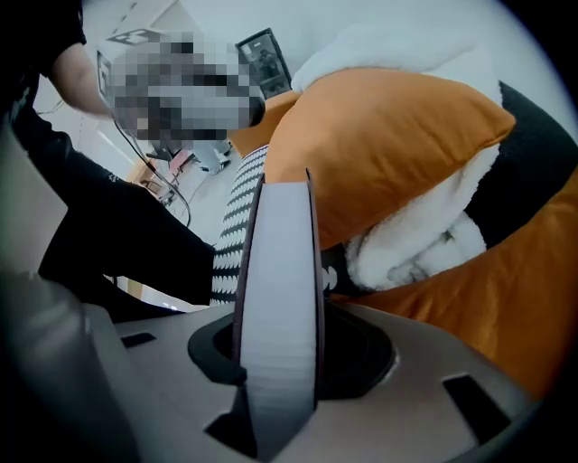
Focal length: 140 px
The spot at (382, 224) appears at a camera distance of 17 cm.
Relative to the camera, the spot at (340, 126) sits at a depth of 13 cm.
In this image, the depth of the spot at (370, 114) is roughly 10 cm.
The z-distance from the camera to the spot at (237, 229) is 39 cm.
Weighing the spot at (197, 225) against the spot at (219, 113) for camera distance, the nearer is the spot at (219, 113).
